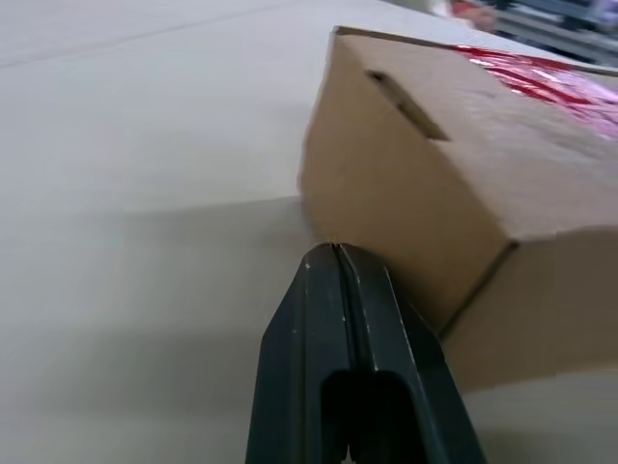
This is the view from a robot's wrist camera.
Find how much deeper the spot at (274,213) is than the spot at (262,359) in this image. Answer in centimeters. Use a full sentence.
In this image, the spot at (274,213) is behind the spot at (262,359) by roughly 7.3 centimetres.

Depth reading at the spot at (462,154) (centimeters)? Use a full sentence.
In this image, the depth of the spot at (462,154) is roughly 7.2 centimetres.

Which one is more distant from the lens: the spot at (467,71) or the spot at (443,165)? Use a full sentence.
Between the spot at (467,71) and the spot at (443,165), the more distant from the lens is the spot at (467,71).

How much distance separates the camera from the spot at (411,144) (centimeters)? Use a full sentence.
In this image, the depth of the spot at (411,144) is roughly 7.9 centimetres.

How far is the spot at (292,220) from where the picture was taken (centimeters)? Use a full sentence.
The picture puts the spot at (292,220) at a depth of 13.4 centimetres.

